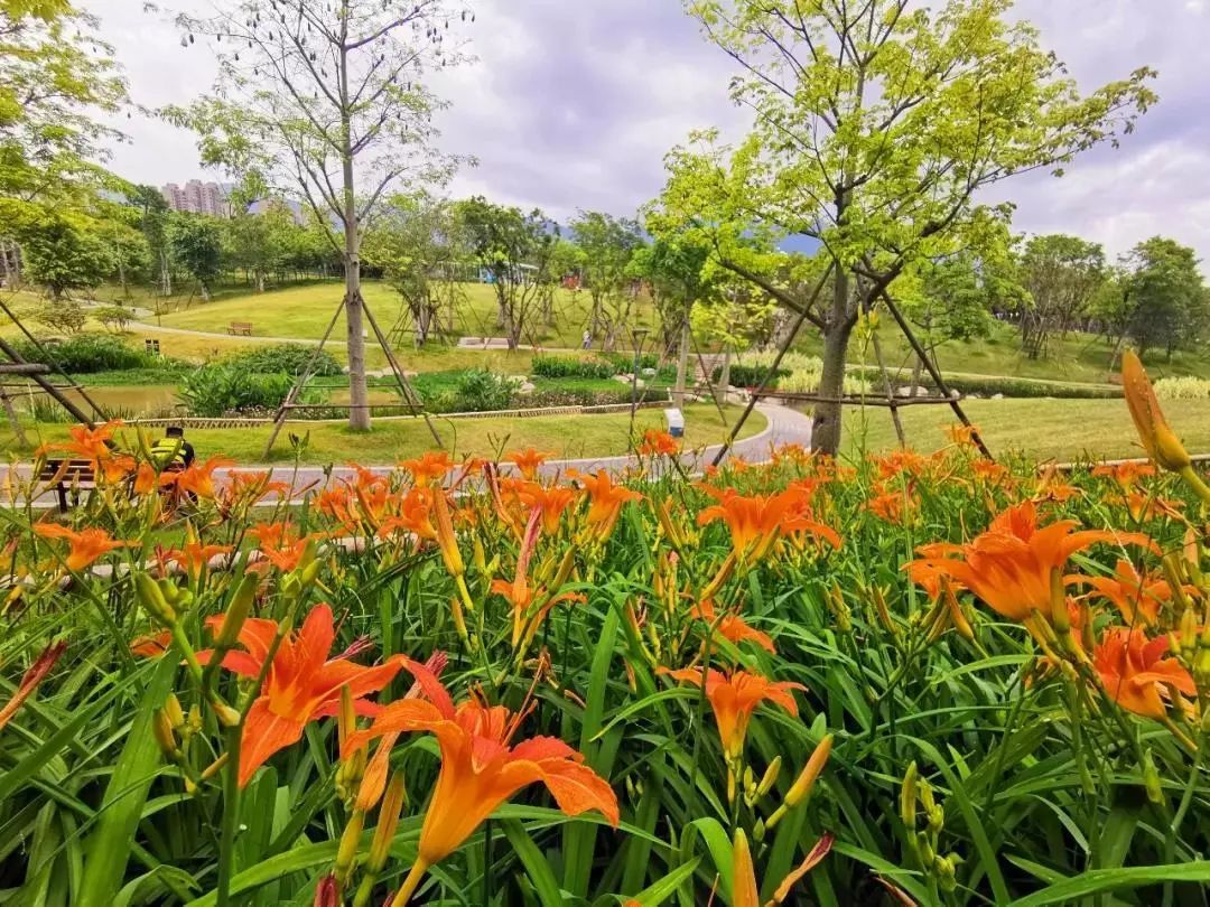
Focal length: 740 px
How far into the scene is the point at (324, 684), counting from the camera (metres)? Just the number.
0.345

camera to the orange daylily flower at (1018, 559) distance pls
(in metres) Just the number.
0.367

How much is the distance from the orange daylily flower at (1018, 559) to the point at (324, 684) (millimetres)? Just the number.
339

